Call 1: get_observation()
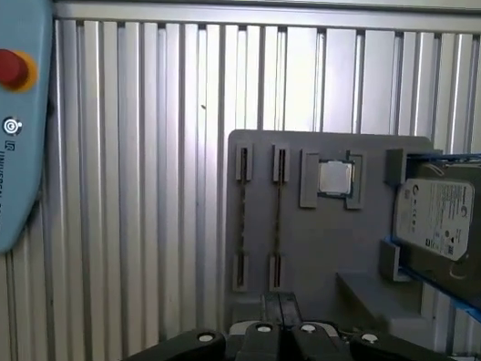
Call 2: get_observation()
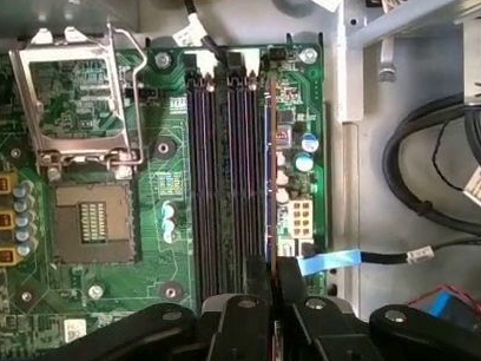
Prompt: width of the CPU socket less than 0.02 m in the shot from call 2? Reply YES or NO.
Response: NO

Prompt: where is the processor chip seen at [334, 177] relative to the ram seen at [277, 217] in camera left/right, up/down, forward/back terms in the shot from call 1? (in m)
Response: 0.056 to the right, then 0.040 up, then 0.009 back

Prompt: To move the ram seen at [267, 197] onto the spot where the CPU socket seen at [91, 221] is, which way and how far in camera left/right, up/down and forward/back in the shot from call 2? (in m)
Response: 0.089 to the left, then 0.014 down, then 0.010 forward

